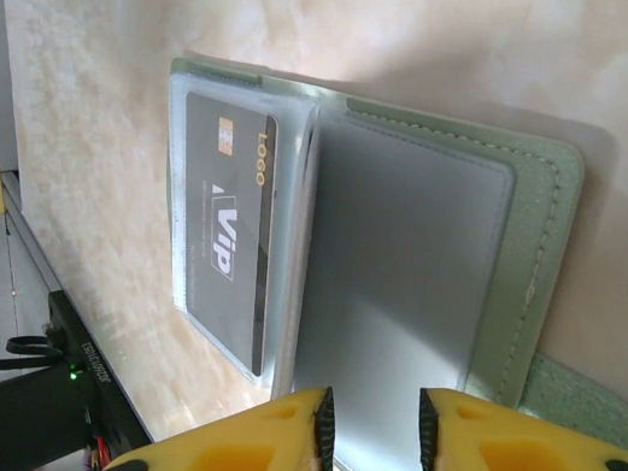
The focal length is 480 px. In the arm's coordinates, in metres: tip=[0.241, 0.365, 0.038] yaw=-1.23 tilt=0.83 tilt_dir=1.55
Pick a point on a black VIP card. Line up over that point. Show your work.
Black VIP card: at (232, 139)
Where the gripper would land: (442, 375)
Gap right in the picture: about -0.076 m
Gap up in the picture: about 0.053 m
Picture right, in the arm's axes = (cos(yaw), sin(yaw)) = (cos(-1.23), sin(-1.23)) = (0.334, -0.942)
Picture up, in the arm's axes = (-sin(yaw), cos(yaw)) = (0.942, 0.334)
Move = gap right * picture right + gap up * picture up = -0.076 * (0.334, -0.942) + 0.053 * (0.942, 0.334) = (0.025, 0.089) m
Goal = tip + move = (0.241, 0.365) + (0.025, 0.089) = (0.266, 0.454) m
Distance to move = sqrt(0.025^2 + 0.089^2) = 0.092 m
Already lined up (within 0.02 m)? 0.092 >= 0.02, so no
